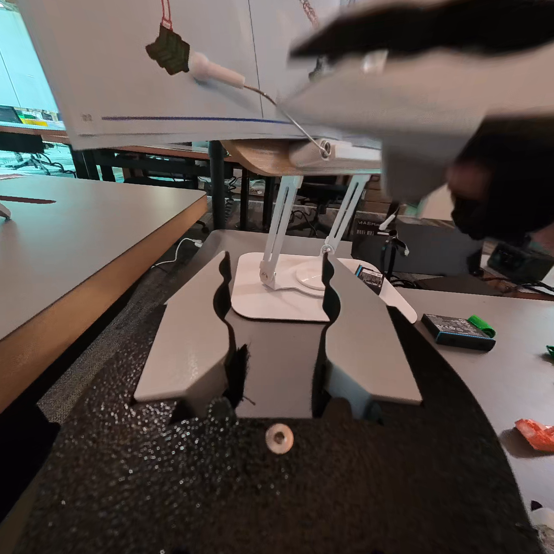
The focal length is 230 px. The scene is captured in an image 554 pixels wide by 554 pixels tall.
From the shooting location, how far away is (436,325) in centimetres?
25.5

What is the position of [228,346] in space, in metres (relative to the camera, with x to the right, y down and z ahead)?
(-0.016, 0.022, 0.075)

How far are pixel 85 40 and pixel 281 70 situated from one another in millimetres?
101

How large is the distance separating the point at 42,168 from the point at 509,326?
4.886 meters

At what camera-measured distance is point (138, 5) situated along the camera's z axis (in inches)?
3.82

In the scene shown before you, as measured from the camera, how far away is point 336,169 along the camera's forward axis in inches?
7.89

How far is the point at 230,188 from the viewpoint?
9.856 ft

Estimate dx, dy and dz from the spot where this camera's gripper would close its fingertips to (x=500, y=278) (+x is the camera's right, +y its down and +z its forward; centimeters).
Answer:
(39.6, 1.7, 26.0)

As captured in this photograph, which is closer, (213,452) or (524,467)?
(213,452)

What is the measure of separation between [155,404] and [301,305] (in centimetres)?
22.4

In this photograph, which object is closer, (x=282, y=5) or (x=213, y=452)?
(x=213, y=452)

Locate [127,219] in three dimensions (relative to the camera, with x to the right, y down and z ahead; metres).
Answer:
(-0.170, -0.065, 0.264)

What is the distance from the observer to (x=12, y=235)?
0.201 metres

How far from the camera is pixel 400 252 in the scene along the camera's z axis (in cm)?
36.7

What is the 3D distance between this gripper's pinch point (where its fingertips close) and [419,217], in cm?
443.2

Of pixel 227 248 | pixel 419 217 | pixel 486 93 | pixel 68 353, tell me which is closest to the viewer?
pixel 486 93

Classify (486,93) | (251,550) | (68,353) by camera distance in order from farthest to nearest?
(68,353) → (486,93) → (251,550)

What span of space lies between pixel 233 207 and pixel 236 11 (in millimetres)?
3220

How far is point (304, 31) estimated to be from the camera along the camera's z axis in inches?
5.85

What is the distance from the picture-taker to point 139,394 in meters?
0.061

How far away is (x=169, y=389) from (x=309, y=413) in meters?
0.137

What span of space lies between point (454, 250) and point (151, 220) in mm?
509

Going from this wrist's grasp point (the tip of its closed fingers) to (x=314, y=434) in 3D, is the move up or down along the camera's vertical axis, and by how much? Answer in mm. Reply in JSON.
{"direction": "down", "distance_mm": 49}

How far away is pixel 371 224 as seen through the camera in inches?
17.05

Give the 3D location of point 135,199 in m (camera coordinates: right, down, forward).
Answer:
(-0.209, -0.114, 0.342)

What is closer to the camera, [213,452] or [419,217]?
[213,452]

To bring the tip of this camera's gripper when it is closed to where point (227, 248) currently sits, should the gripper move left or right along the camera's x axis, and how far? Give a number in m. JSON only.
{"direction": "left", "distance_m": 0.086}
